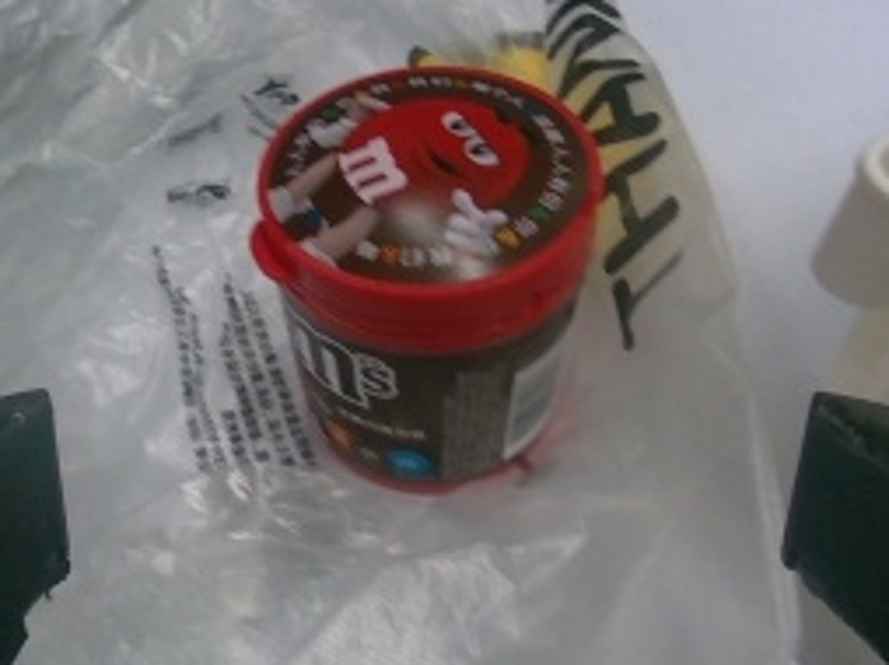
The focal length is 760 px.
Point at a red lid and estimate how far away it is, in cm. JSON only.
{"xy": [432, 169], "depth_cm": 13.6}
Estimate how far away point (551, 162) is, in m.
0.137
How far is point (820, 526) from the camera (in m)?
0.082
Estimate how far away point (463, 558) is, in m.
0.147
